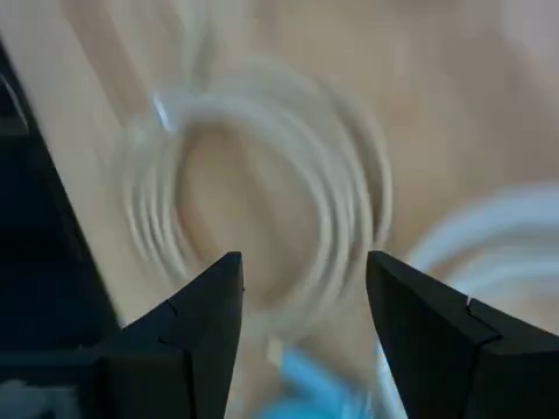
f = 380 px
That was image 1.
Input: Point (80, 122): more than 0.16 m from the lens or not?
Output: Yes
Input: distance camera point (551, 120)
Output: Looks like 0.154 m.
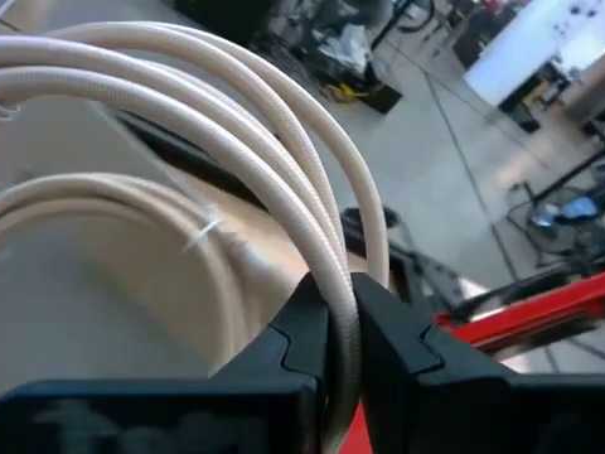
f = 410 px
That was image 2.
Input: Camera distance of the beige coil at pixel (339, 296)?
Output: The beige coil at pixel (339, 296) sits about 0.089 m away.
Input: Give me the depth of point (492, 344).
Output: I'd estimate 0.206 m.
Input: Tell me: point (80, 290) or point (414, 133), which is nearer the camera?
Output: Point (80, 290), by the look of it.
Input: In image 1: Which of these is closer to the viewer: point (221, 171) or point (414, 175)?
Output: The nearer one is point (414, 175).
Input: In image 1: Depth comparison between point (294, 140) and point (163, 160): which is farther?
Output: Point (163, 160) is farther.
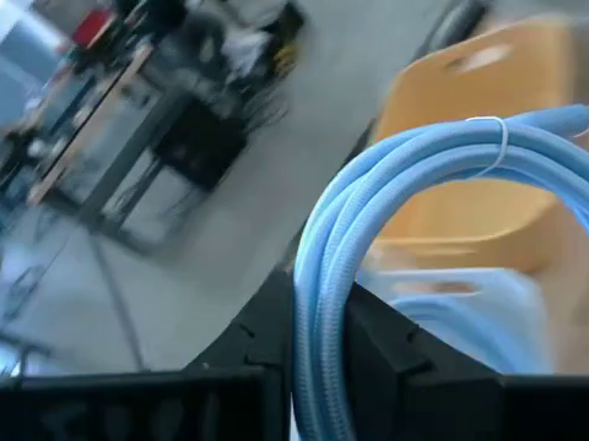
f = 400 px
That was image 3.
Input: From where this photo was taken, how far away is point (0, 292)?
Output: 3.749 m or so.
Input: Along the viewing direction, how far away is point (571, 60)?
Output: Looks like 0.318 m.
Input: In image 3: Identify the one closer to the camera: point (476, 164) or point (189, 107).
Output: That would be point (476, 164).
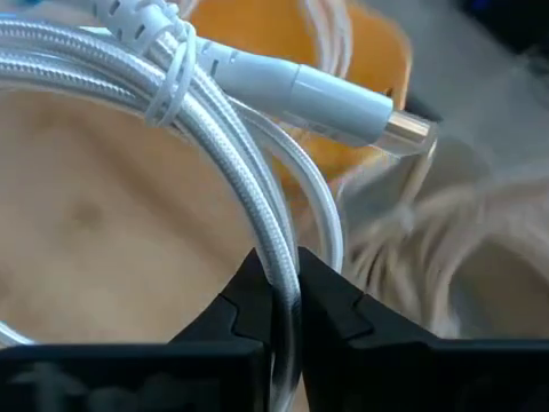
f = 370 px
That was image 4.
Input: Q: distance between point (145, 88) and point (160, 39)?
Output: Looks like 0.011 m.
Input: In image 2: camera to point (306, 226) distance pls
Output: It's about 0.091 m away.
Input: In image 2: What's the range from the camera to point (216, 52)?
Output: About 0.107 m from the camera.
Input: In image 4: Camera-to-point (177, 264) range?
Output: Looks like 0.247 m.
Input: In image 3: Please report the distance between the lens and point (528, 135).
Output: Around 0.107 m.
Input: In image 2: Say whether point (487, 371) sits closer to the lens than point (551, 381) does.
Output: No
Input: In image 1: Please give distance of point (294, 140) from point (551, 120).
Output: Around 0.113 m, point to point.
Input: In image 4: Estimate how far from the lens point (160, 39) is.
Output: Close to 0.074 m.
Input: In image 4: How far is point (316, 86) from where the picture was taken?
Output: 0.085 m, roughly.
